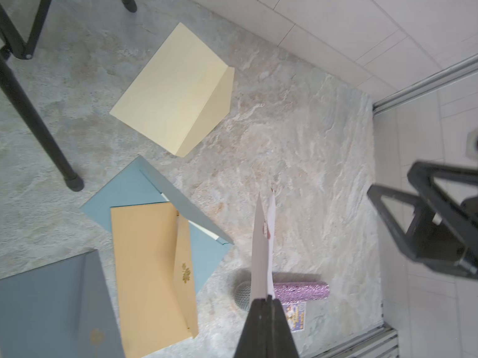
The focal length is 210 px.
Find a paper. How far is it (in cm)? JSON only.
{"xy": [174, 104], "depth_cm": 37.3}
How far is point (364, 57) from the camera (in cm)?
54.7
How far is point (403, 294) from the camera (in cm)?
67.1
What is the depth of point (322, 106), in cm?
58.6
